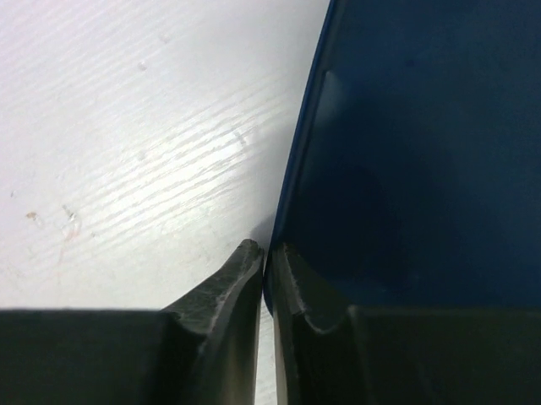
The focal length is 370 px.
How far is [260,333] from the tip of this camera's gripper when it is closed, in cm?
4.1

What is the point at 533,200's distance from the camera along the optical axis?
0.14 m

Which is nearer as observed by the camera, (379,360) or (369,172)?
(379,360)

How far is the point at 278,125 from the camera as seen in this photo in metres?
0.14

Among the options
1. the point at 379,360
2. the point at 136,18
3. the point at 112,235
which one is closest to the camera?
the point at 379,360

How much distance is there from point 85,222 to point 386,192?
0.405ft

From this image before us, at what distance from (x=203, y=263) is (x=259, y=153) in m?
0.05

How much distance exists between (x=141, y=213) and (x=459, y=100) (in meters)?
0.13

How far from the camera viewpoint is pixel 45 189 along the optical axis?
0.15 meters

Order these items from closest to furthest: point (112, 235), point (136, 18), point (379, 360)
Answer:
1. point (379, 360)
2. point (136, 18)
3. point (112, 235)

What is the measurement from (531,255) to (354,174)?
7.8 centimetres

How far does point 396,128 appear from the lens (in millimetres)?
136

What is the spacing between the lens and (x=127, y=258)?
0.512 feet

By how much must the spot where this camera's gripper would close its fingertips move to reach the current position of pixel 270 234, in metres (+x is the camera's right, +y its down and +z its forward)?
(0.002, -0.005, 0.000)

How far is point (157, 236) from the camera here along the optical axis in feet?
0.50

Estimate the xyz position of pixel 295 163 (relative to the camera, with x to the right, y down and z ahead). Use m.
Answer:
(0.010, -0.015, 0.142)

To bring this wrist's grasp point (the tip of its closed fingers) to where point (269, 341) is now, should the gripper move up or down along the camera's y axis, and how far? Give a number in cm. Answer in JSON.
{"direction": "down", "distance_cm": 4.3}

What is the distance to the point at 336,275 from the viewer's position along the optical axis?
0.15 metres

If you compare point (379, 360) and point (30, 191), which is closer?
point (379, 360)

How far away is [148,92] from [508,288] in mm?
163

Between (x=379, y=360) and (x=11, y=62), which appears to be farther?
(x=11, y=62)

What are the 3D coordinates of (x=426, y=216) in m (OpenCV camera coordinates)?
(0.061, 0.005, 0.143)

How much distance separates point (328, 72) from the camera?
0.438ft

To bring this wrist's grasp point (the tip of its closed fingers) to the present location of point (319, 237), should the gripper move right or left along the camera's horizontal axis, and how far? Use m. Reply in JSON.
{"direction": "right", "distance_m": 0.022}

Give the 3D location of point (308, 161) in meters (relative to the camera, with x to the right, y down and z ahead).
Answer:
(0.015, -0.016, 0.142)

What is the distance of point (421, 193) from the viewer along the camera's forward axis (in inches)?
5.57
